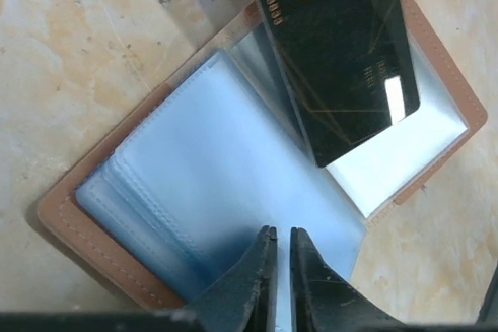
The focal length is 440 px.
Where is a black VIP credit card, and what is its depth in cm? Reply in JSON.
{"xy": [333, 14], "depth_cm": 15.0}
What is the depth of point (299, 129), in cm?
16.6
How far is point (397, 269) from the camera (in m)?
0.209
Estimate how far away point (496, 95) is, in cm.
31.2
